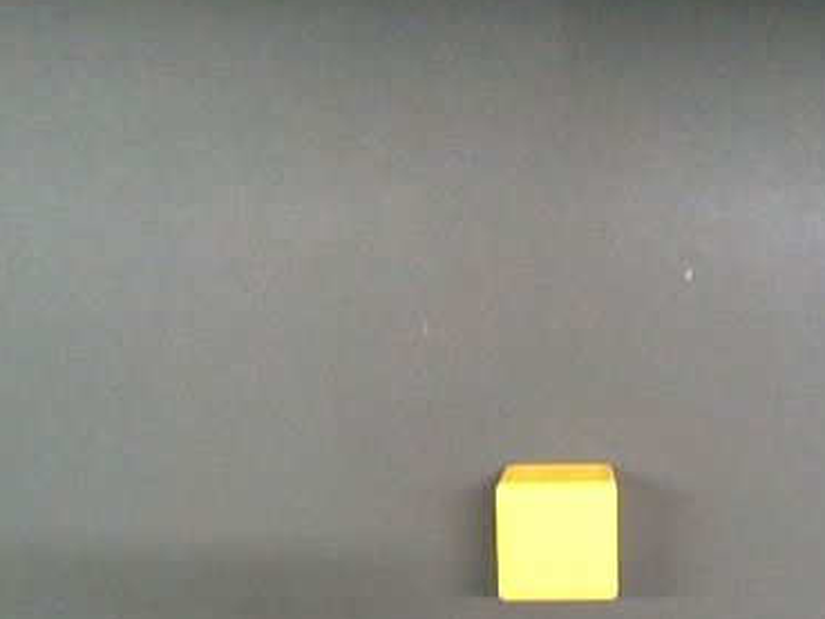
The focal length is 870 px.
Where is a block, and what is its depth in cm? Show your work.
Position in the image: (557, 512)
Edge pixels: (497, 531), (618, 531)
Span in the image = 618 − 497 = 121 px
Real span ≈ 5.0 cm
Depth = focal length × real span ÷ span in the image = 870 × 5.0 ÷ 121 = 36.0 cm
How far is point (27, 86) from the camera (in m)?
0.393
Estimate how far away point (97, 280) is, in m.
0.402
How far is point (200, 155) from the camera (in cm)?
39.5
